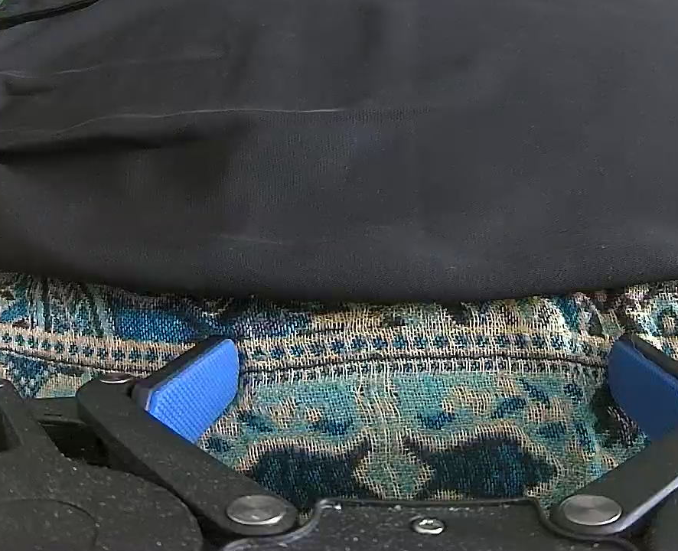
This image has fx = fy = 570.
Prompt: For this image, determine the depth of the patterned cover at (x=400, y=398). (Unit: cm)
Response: approximately 14.9 centimeters

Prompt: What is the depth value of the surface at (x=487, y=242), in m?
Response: approximately 0.162 meters

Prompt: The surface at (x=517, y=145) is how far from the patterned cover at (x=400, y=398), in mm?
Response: approximately 90 millimeters

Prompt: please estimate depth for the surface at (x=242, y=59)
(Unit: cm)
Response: approximately 20.5 centimeters

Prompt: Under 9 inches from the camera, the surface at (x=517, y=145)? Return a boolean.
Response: true

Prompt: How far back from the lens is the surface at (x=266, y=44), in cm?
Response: approximately 20.8 centimeters

